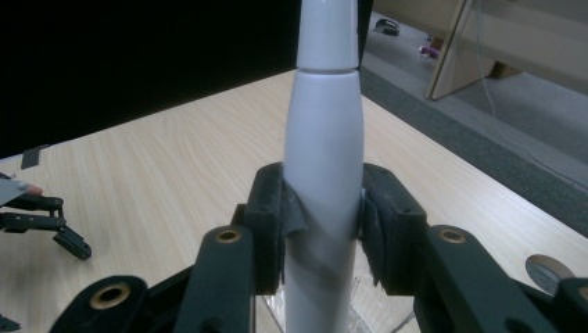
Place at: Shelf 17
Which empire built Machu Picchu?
The Inca Empire
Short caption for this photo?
Gripper holding a smooth white object
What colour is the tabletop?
Light wood brown
What's the range from the camera to point x=70, y=135?
Approximately 56.9cm.
Tell me the distance between the camera and point x=183, y=143.
Approximately 48.8cm.
What's the camera's distance to point x=42, y=287?
Approximately 31.8cm.
Estimate depth: the spot at x=323, y=139.
Approximately 8.3cm.
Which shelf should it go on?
Shelf 17
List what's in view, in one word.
Gripper
